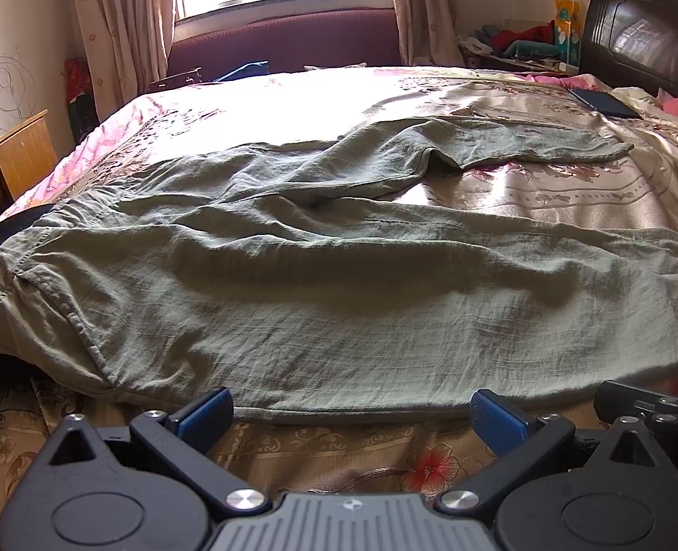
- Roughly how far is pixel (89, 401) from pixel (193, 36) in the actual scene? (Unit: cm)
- 232.1 cm
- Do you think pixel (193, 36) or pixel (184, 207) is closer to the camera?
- pixel (184, 207)
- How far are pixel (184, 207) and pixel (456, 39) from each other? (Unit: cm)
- 207.9 cm
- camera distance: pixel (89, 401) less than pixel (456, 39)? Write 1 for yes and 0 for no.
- 1
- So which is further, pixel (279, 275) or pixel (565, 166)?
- pixel (565, 166)
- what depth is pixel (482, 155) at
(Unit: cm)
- 38.5 cm
